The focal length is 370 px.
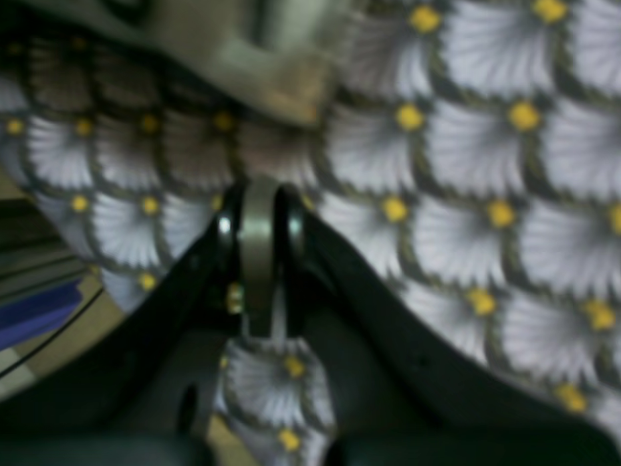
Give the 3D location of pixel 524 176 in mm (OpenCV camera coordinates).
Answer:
(56, -15, 102)

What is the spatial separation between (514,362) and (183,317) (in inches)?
3.75

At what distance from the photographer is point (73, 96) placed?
0.382 ft

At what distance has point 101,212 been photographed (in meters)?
0.121

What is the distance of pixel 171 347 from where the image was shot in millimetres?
61

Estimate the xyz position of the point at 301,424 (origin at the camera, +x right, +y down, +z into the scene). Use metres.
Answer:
(-0.003, 0.063, 0.119)

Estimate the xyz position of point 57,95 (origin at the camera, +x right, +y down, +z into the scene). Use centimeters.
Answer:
(-8.6, -4.7, 11.7)

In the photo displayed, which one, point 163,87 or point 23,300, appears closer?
point 163,87

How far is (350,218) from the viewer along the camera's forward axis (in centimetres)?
11.0

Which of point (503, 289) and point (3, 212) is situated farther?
point (3, 212)

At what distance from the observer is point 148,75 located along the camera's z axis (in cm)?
11.2

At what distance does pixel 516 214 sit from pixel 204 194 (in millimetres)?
90

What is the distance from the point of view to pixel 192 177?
4.51 inches

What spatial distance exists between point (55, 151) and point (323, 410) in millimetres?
126

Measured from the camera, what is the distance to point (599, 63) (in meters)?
0.095

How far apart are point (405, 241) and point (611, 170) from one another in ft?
0.172

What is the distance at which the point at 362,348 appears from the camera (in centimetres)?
6.8

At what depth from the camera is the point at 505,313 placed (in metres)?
0.109

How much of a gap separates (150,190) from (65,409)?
84 millimetres

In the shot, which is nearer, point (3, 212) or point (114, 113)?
point (114, 113)

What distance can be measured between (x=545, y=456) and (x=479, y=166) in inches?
3.05
